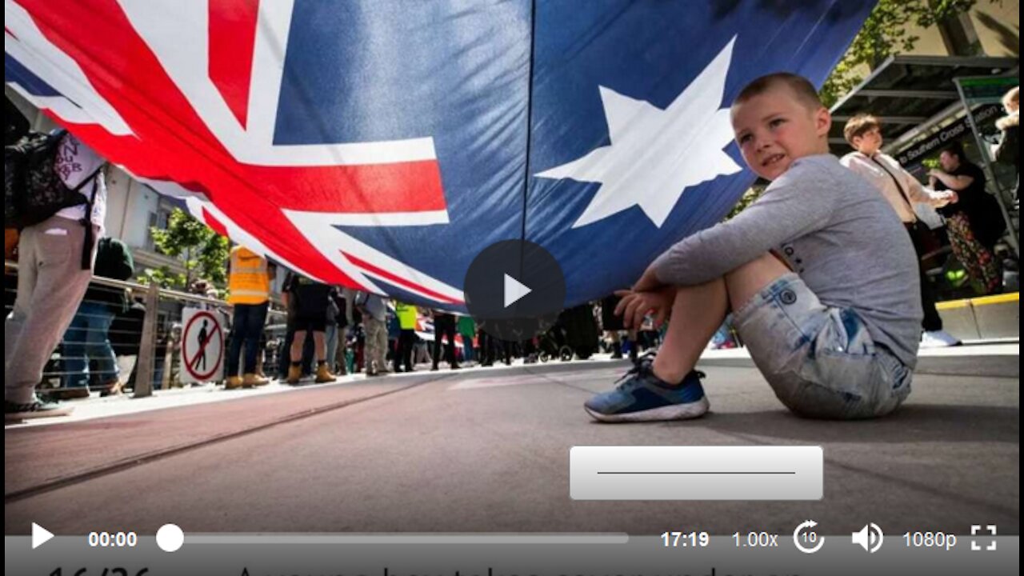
Question: What's the overall length of the blue sneaker located at column 650, row 398 in mm?
Answer: Roughly 200 millimetres.

Question: How far is the blue sneaker located at column 650, row 398 from where the picture was taken in mm?
Answer: Roughly 888 millimetres.

